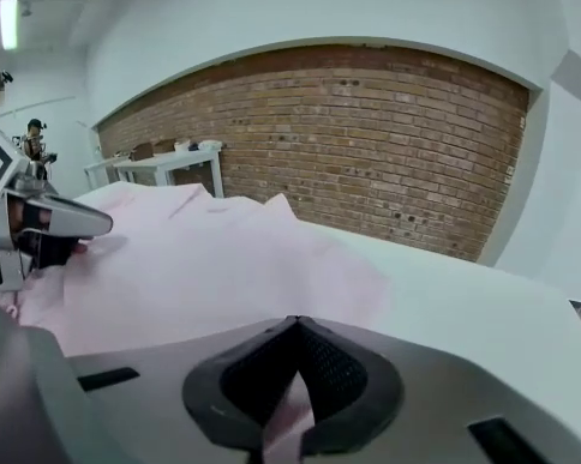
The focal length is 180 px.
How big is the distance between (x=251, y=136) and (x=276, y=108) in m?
0.274

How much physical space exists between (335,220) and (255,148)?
788 mm

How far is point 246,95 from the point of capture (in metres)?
1.078

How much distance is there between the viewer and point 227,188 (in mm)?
1527

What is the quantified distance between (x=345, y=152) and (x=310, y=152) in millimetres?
225

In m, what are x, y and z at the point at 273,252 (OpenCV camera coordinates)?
(-0.017, 0.020, 0.178)

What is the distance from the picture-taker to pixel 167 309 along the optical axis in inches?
4.57

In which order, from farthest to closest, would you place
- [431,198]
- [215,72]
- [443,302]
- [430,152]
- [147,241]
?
[215,72]
[431,198]
[430,152]
[147,241]
[443,302]

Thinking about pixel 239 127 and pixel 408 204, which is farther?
pixel 239 127

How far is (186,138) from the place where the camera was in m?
1.452

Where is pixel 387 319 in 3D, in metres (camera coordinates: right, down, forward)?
(0.074, 0.068, 0.121)

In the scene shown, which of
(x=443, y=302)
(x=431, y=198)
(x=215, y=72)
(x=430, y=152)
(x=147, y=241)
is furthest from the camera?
(x=215, y=72)

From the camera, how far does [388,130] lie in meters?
0.866

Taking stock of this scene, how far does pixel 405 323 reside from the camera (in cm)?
11.8

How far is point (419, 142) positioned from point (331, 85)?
600 millimetres

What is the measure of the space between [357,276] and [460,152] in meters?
1.178

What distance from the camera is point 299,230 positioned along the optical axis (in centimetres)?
20.4

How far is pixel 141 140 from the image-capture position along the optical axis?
68.69 inches

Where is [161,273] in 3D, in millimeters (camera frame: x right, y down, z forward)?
(-121, 39, 149)

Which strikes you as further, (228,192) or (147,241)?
(228,192)

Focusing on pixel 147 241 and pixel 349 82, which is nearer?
pixel 147 241

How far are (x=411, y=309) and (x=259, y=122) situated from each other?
4.420 ft

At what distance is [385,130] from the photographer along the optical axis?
0.872 meters
